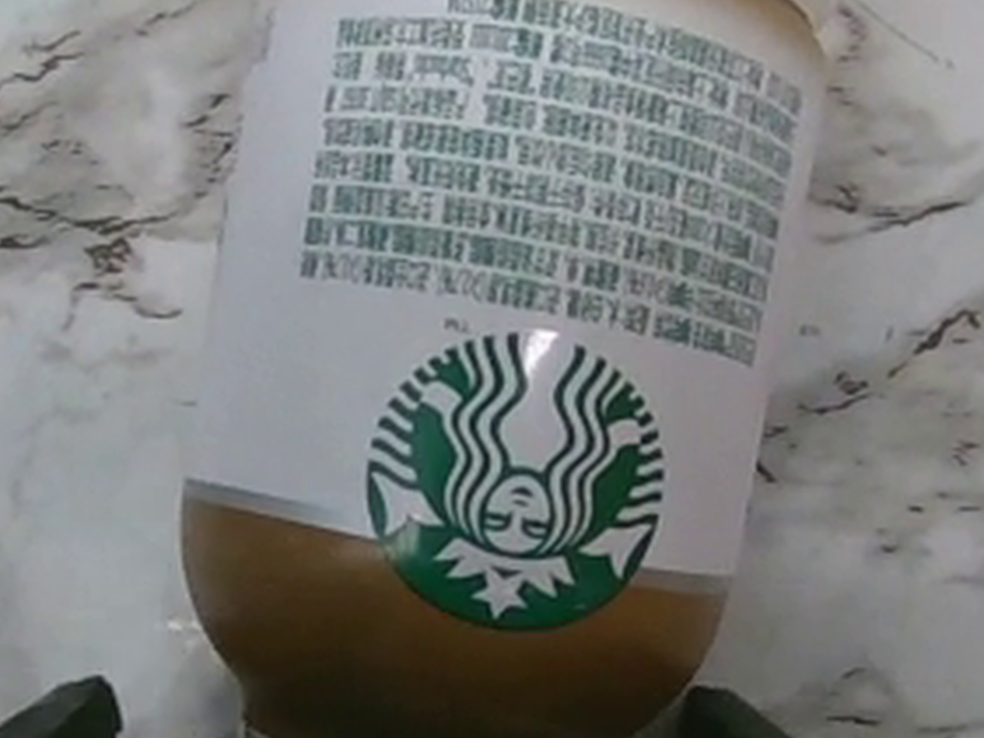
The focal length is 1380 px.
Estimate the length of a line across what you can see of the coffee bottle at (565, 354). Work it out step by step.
Real size ≈ 4.7 cm
Opposite edges: (215, 305), (763, 383)
Size in the image = √((763 - 215)² + (383 - 305)²) = 554 px
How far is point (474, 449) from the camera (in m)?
0.106
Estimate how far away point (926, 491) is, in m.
0.147
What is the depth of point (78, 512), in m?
0.171
